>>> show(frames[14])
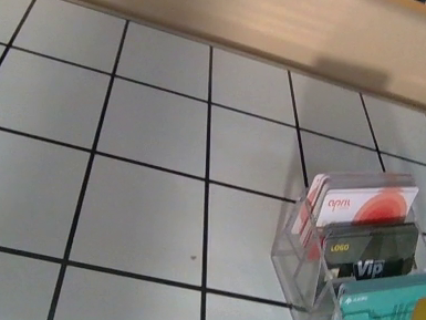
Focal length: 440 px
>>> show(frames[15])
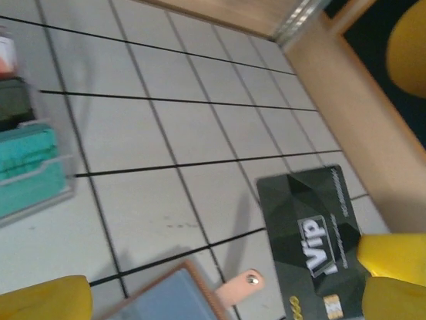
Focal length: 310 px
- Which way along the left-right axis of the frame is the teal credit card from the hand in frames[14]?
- Right
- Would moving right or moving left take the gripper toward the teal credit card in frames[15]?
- Left
